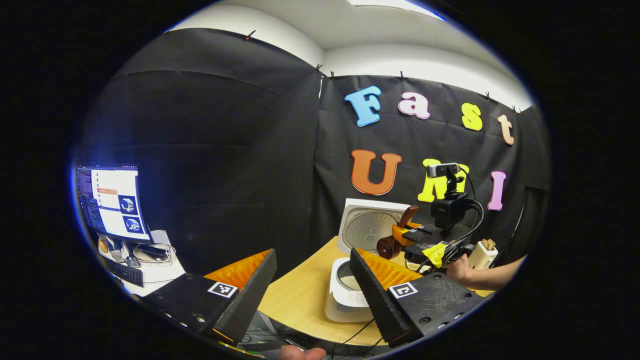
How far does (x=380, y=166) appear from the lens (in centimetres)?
90.2

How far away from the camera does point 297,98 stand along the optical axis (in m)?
0.842

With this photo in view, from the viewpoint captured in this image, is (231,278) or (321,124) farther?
(321,124)

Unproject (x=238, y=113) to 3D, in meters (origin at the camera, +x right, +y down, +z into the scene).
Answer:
(-0.365, -0.349, 0.586)

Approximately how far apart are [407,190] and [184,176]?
1.100m

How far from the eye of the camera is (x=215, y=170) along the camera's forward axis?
56.2 centimetres

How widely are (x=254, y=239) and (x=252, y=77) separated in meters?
0.941

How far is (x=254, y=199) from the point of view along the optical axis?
0.727m

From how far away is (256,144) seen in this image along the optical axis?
699 mm

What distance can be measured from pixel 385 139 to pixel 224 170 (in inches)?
35.23

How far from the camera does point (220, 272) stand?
80 millimetres

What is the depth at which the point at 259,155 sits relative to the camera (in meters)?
0.724

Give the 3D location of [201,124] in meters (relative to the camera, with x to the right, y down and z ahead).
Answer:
(-0.471, -0.263, 0.466)

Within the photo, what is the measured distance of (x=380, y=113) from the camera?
2.921 feet

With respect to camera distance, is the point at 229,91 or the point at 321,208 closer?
the point at 229,91

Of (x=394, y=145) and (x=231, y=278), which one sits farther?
(x=394, y=145)

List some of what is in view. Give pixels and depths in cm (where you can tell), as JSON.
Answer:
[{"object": "rice cooker", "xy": [350, 292], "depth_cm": 29.5}, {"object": "bench", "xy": [299, 299], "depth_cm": 36.6}, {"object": "lit monitor", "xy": [112, 200]}, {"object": "wooden spoon", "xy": [387, 249]}, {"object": "chopstick holder", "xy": [482, 254]}, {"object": "side desk", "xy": [150, 270]}]

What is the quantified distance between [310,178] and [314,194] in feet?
0.416
